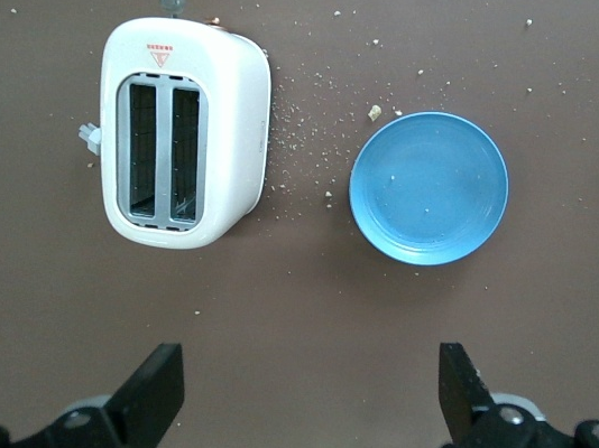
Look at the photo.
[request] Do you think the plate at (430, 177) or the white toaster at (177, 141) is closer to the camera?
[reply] white toaster
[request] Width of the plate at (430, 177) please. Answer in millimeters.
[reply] 197
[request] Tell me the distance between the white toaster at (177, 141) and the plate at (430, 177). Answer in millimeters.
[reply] 309
